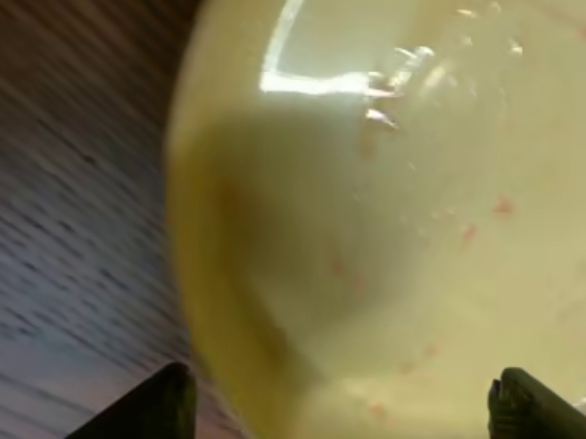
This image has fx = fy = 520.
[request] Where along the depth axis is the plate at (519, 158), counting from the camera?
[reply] The depth is 4.9 in.
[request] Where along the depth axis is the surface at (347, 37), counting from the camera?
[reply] The depth is 4.2 in.
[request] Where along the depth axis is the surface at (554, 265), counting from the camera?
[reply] The depth is 5.4 in.
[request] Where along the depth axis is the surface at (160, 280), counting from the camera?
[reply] The depth is 5.3 in.
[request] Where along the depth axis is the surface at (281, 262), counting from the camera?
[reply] The depth is 4.8 in.
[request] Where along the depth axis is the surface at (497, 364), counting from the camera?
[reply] The depth is 5.7 in.
